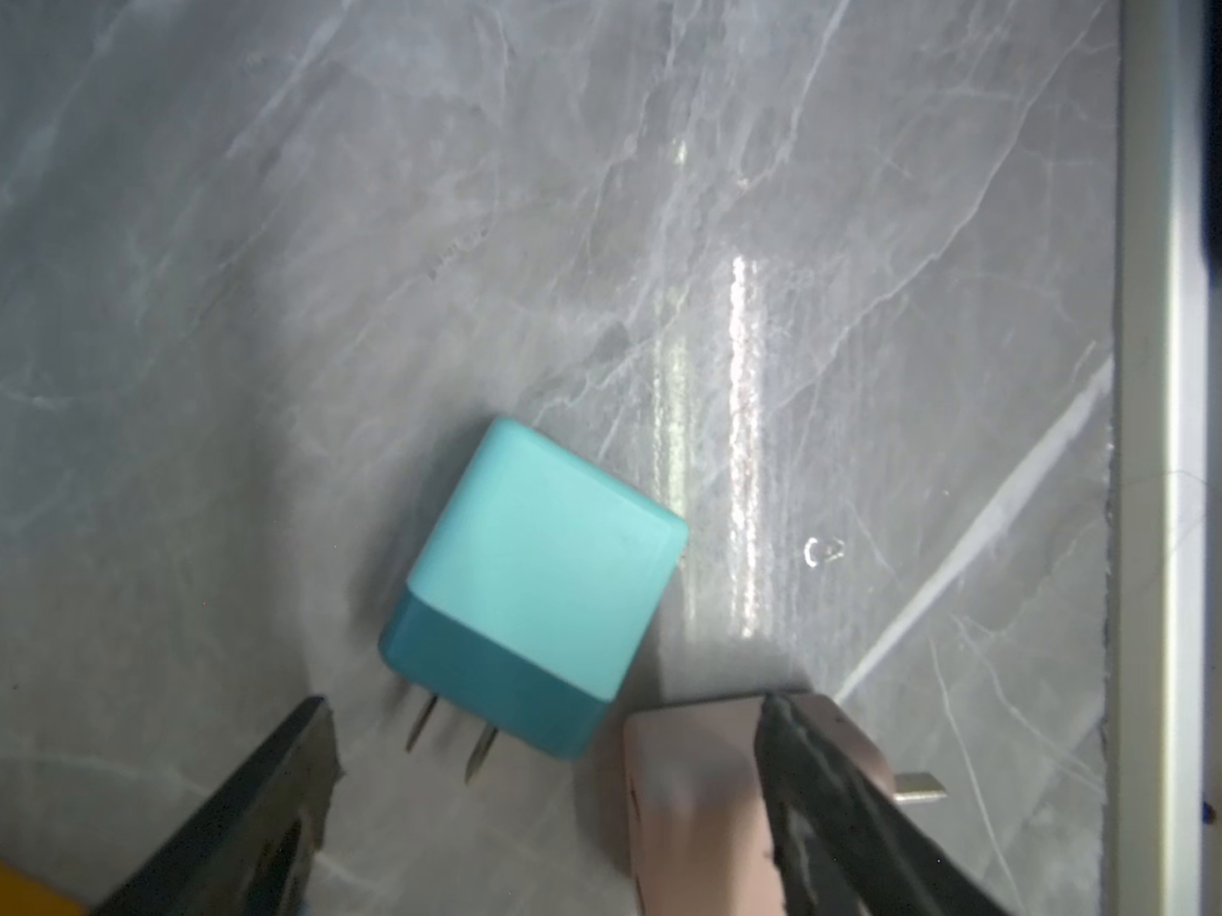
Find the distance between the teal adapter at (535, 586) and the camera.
Looking through the camera, the teal adapter at (535, 586) is about 10 cm away.
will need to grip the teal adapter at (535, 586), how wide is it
The teal adapter at (535, 586) measures 4 cm across.
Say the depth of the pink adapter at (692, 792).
The distance from the camera to the pink adapter at (692, 792) is 10 cm.
